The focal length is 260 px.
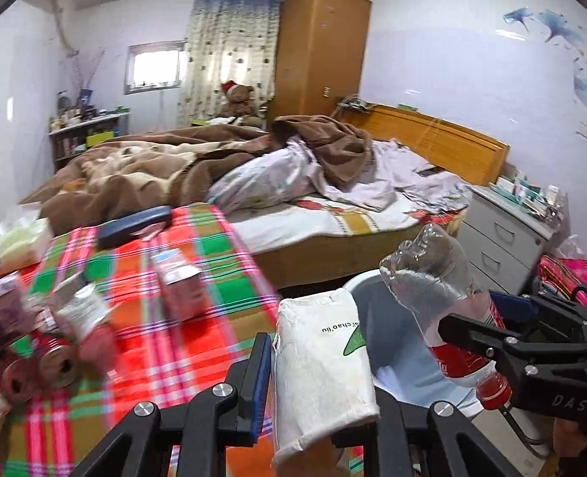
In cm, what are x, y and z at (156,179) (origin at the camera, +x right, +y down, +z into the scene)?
(-40.7, -18.9, 69.6)

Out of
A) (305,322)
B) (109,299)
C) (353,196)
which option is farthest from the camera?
(353,196)

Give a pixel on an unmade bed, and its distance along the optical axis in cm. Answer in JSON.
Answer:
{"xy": [277, 174], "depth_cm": 76.5}

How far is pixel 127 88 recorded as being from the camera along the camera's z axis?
185.0 cm

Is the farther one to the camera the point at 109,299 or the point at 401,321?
the point at 401,321

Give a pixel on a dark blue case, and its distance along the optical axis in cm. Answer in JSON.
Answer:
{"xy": [135, 225], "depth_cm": 37.0}

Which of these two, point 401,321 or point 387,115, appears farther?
point 387,115

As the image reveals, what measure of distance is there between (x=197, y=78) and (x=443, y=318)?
8.859 feet

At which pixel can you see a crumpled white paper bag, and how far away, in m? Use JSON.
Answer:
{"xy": [322, 378], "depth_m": 0.074}

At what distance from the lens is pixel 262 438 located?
6.12 inches

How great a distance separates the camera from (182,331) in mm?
239

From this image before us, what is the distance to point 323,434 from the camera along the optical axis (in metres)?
0.06

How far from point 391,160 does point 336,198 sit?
60.4cm

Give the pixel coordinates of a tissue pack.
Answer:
(18,242)

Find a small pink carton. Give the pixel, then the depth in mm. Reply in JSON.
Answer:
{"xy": [182, 285], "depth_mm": 228}

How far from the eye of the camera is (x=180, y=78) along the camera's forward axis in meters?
2.06

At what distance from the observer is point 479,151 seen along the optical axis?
1.09m

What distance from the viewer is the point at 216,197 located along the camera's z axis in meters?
0.65

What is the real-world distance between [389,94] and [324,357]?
84.84 inches

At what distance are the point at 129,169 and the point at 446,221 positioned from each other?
119.8cm

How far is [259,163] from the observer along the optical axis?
2.451 feet

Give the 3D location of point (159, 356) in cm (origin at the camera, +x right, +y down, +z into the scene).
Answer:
(-13.0, 10.8, 20.8)
